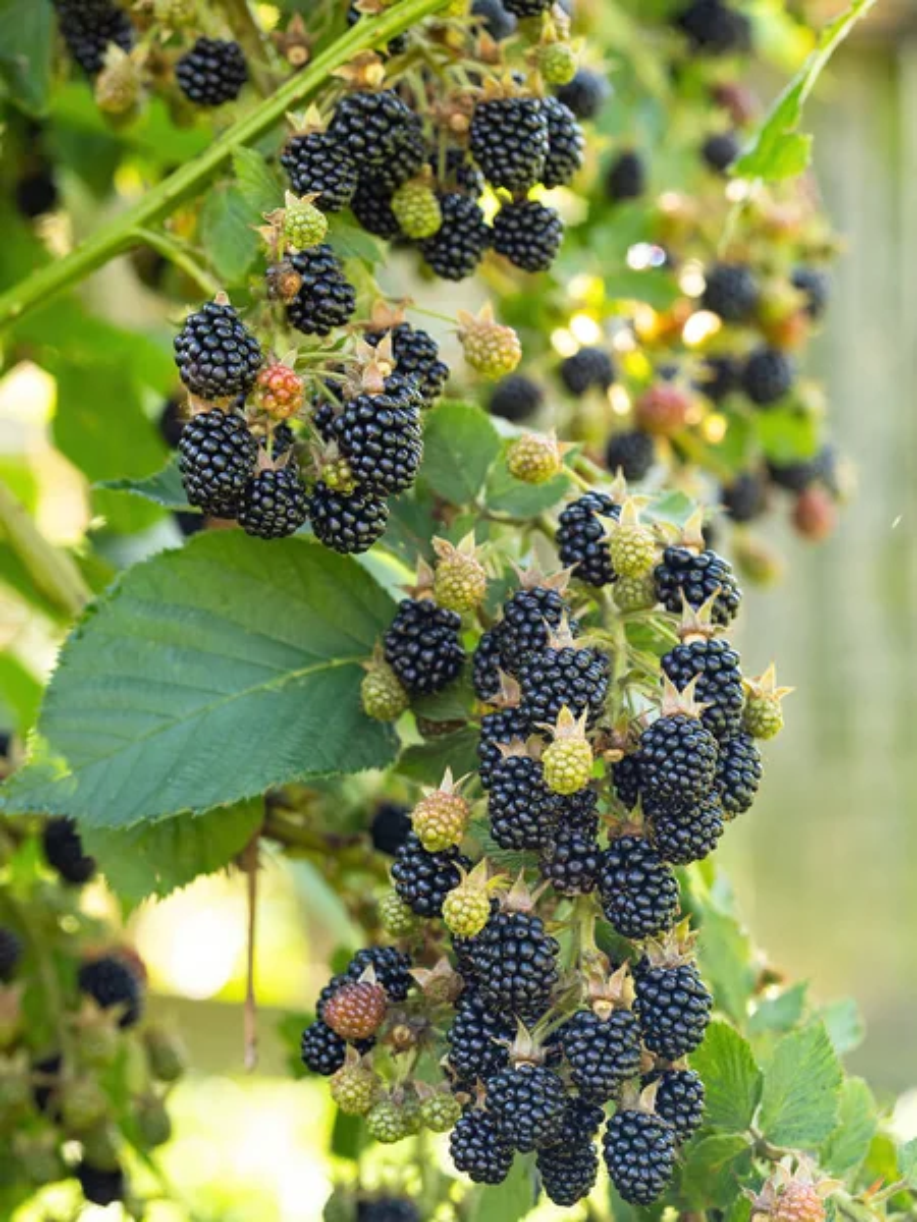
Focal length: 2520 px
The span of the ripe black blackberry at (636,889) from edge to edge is 1.8 cm.
